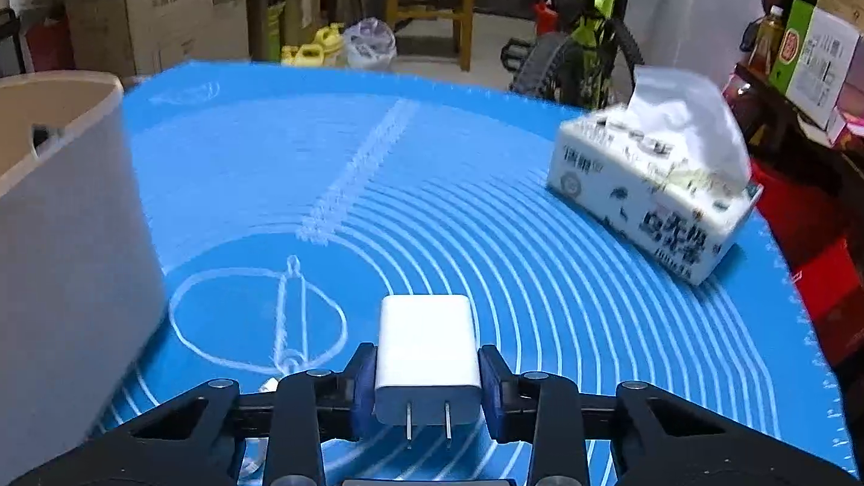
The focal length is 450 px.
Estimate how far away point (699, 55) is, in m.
1.011
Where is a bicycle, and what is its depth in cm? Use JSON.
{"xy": [567, 67], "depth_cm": 58.1}
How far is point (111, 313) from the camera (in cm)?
15.1
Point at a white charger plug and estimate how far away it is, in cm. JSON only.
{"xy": [426, 369], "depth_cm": 11.9}
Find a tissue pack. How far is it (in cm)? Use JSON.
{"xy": [658, 201], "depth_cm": 24.5}
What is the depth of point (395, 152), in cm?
33.9
